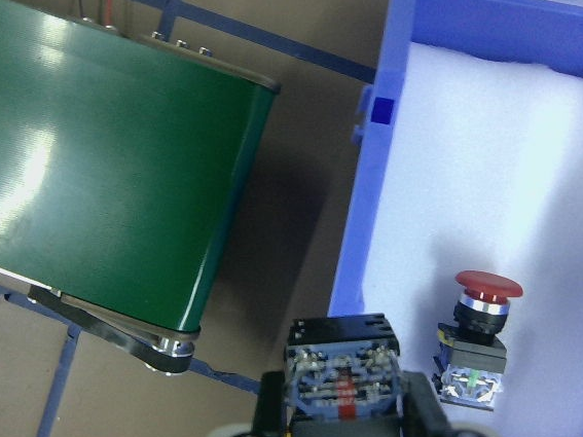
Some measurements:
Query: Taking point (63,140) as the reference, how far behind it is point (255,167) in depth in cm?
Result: 6.1cm
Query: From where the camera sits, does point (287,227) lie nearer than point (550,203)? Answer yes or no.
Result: No
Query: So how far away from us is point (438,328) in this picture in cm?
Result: 29.8cm
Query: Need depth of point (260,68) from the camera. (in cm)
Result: 33.6cm
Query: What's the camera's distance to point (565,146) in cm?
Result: 29.1cm
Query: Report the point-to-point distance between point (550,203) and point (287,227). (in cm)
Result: 17.3cm
